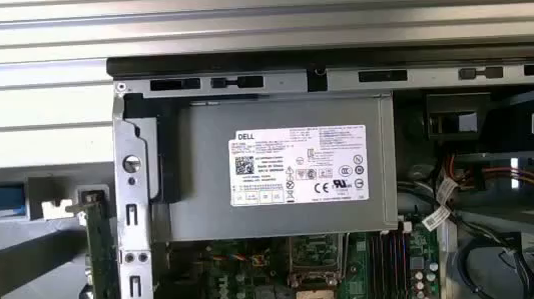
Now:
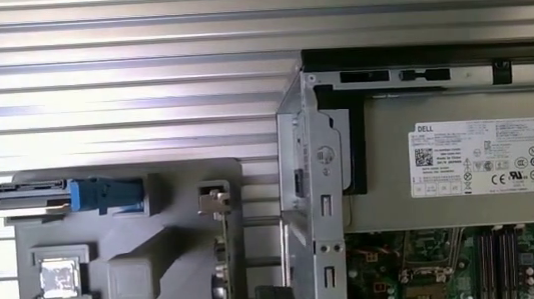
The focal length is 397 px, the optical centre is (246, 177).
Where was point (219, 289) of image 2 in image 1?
[88, 294]
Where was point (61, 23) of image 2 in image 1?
out of view
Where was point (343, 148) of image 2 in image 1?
[150, 157]
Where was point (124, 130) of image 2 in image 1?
[18, 133]
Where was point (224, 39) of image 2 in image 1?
[117, 42]
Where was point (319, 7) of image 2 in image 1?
[212, 9]
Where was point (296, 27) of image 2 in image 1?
[188, 29]
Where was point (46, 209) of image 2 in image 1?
out of view
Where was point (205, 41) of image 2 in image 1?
[98, 44]
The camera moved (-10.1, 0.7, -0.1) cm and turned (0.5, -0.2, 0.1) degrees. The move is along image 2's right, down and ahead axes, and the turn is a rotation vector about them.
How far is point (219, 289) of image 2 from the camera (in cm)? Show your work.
Match in image 1: (88, 294)
Lens distortion: small
Corrected for the turn = (88, 294) rotated by (-0.5, 0.2, -0.1) degrees = (89, 298)
Disparity in x = 89 − 219 = -130 px
Pixels from centre = 89 − 246 = -157 px
Depth = (focal length × move right − pixels from centre × move ahead) ÷ disparity = (397 × (-10.1) − (-157) × (-0.1)) ÷ (-130) = (-4009.7 − 15.7) ÷ (-130) = -4025.4 ÷ (-130) = 31.0 cm
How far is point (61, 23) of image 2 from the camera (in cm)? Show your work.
Match in image 1: out of view, so can't triangulate
Depth ≈ 37.6 cm
